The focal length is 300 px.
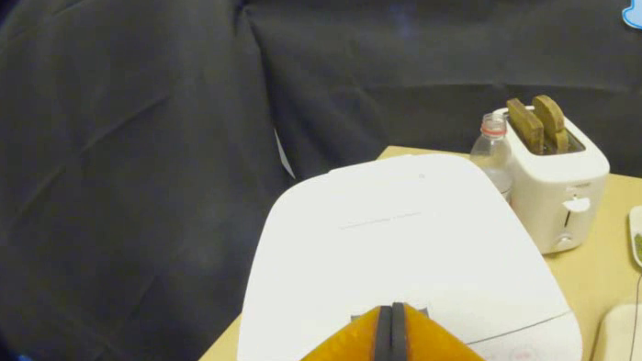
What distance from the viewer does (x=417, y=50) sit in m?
0.577

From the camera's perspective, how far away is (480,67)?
0.524 meters

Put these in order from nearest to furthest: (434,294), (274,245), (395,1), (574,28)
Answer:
(434,294) → (274,245) → (574,28) → (395,1)

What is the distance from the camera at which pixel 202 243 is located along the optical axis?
785 mm

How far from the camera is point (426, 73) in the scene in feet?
1.950

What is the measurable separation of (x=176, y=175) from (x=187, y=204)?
0.092m

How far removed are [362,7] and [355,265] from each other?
656 millimetres

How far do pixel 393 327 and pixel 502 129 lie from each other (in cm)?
29.9

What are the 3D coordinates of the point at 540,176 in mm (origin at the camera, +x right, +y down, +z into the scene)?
(252, -6, 271)

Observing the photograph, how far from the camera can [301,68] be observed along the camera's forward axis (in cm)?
75.4

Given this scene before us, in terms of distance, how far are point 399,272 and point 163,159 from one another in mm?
681

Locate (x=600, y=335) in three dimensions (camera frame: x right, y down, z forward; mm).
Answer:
(327, 228, 186)

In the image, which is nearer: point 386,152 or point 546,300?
point 546,300

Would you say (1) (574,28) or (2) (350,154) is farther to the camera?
(2) (350,154)

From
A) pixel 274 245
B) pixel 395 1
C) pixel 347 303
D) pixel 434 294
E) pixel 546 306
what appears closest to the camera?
pixel 546 306

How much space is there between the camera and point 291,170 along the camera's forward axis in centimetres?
100.5

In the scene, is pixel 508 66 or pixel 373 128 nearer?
pixel 508 66

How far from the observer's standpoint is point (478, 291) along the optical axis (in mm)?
155

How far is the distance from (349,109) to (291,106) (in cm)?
18.8

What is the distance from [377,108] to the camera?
0.716 meters

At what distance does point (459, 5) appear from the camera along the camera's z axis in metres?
0.466

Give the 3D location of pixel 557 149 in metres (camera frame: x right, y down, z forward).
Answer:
(0.315, -0.052, 0.302)

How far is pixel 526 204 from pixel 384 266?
0.777 ft
